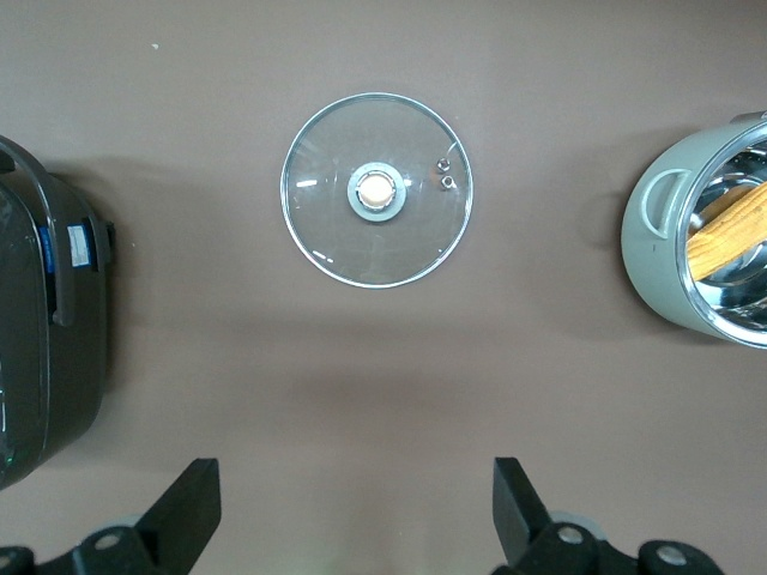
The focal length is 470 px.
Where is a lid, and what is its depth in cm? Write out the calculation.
Pixel: (376, 173)
Opposite edges: (376, 94), (376, 288)
Apparent size = 288 - 94 = 194 px
True size ~ 24.2 cm
Distance = focal length * true size / apparent size = 470 * 24.2 / 194 = 58.6 cm
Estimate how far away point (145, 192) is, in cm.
58.9
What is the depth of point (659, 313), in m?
0.575
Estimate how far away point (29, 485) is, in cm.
65.1
